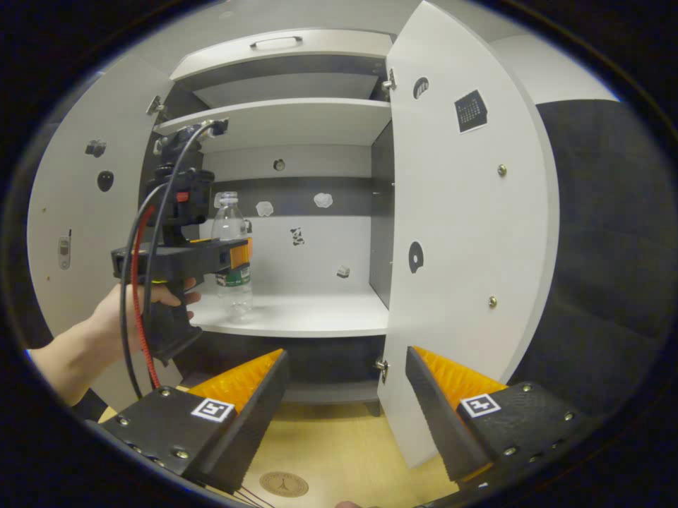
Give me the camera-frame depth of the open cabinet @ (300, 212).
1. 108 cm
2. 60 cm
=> 2
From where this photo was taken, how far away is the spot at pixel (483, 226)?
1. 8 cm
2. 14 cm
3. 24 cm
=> 2
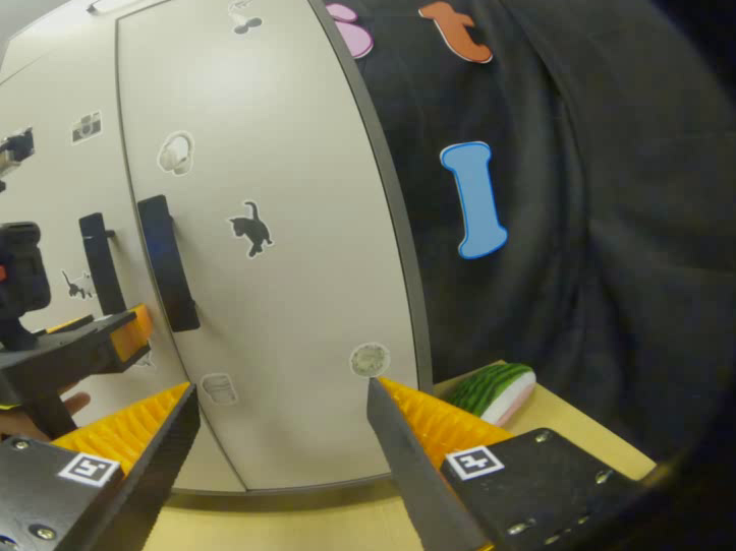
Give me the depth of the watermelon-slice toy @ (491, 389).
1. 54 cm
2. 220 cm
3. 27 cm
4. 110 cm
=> 1
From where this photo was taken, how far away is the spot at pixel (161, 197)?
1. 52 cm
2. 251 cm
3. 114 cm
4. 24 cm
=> 4
